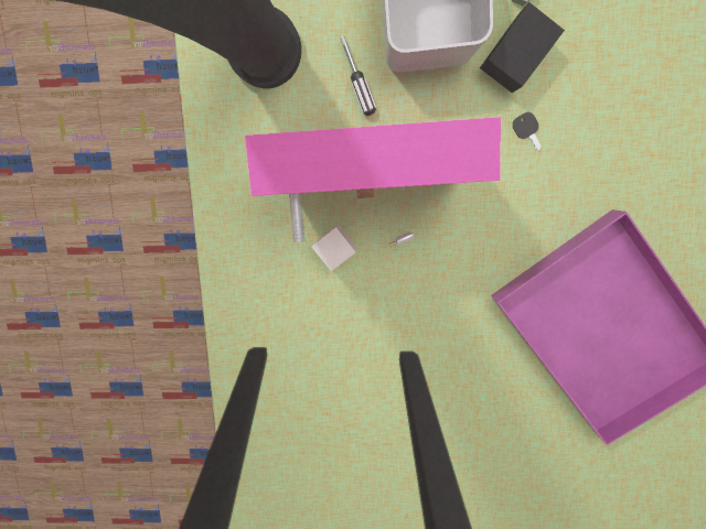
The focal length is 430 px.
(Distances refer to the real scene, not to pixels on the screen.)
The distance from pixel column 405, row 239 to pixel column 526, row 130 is 0.20 metres.
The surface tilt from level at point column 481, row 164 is 0°.
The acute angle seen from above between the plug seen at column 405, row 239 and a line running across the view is 25°.
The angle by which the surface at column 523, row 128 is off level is 0°.
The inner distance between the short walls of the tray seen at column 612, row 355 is 0.25 metres.
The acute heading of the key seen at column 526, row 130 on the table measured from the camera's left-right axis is 57°.
